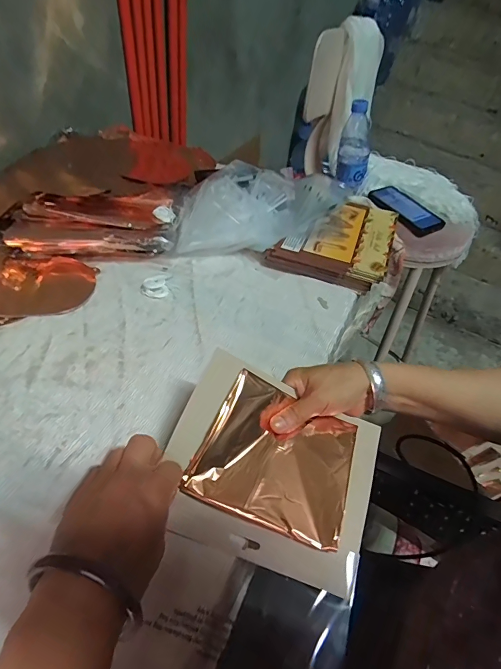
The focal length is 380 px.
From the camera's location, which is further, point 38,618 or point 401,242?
point 401,242

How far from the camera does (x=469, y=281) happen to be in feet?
5.535

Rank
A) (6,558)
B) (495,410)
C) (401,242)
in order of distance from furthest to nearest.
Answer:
(401,242), (495,410), (6,558)

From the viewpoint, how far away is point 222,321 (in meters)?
0.512

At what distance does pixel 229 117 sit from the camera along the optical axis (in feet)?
4.445

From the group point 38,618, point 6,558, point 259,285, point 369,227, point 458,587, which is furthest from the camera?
point 369,227

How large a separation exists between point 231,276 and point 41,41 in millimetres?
471

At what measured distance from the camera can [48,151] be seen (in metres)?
0.679

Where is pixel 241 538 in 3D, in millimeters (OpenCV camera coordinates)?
(-8, 177, 308)

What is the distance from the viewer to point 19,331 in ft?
1.555

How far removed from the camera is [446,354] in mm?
1567

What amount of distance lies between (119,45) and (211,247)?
1.628ft

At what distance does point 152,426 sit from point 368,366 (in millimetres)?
233

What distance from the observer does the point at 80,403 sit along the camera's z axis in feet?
1.348

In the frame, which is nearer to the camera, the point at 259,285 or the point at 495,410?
the point at 495,410

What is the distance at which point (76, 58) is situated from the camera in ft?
2.379

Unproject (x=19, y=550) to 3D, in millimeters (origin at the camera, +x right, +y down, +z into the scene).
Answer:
(-192, 181, 303)

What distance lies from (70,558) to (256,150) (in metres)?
1.493

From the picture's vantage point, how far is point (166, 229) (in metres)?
0.603

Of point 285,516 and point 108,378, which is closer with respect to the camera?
point 285,516

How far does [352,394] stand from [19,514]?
32.2cm

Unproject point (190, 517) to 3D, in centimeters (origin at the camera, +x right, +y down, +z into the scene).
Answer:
(-5.2, 16.0, 31.3)

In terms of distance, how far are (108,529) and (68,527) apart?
0.023m
